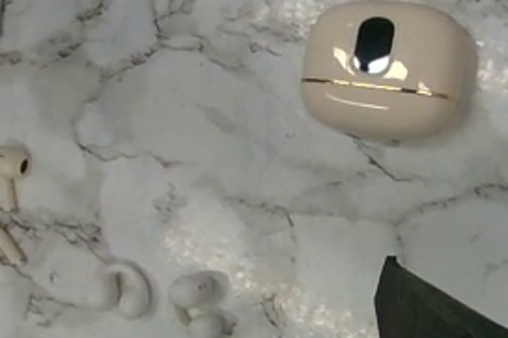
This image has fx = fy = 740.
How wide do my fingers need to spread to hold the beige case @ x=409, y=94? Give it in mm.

55 mm

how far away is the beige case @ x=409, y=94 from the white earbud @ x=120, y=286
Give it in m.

0.150 m

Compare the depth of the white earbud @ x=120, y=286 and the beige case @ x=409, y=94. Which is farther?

the white earbud

